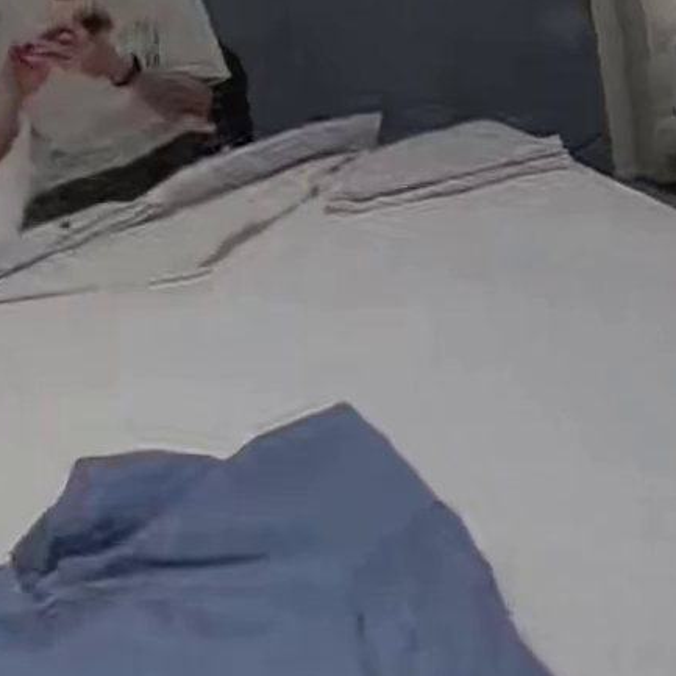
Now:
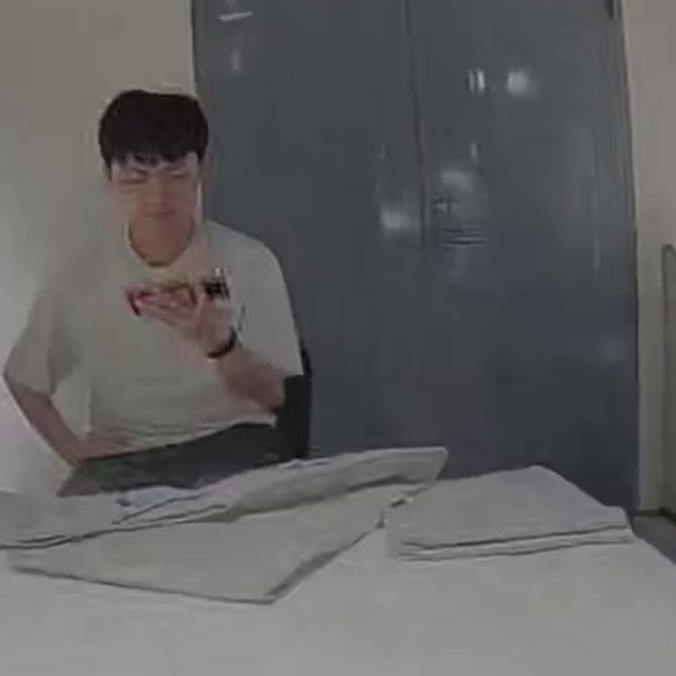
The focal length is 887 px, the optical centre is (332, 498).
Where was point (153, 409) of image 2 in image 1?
[86, 133]
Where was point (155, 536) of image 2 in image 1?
[95, 247]
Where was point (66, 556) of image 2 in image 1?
[10, 284]
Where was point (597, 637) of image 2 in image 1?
[530, 249]
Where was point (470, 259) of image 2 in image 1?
out of view
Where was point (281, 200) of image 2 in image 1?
out of view
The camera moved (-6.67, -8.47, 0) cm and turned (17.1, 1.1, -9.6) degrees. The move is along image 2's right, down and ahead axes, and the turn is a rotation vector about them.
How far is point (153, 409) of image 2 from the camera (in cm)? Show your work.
In image 1: (86, 133)
Lens distortion: too large to triangulate
Estimated depth ≈ 165.5 cm
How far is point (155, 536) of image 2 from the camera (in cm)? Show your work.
In image 1: (95, 247)
Lens distortion: too large to triangulate
Estimated depth ≈ 112.8 cm
